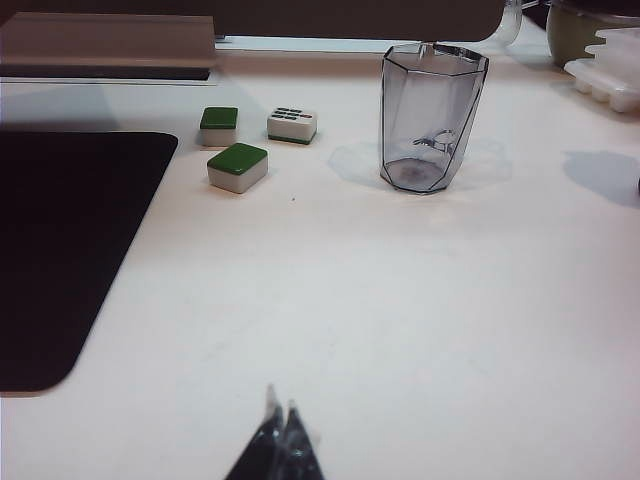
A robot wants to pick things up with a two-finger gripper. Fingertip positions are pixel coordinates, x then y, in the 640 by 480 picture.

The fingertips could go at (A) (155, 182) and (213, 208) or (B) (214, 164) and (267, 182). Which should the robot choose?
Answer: B

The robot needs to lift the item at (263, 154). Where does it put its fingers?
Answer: [[214, 195], [269, 156]]

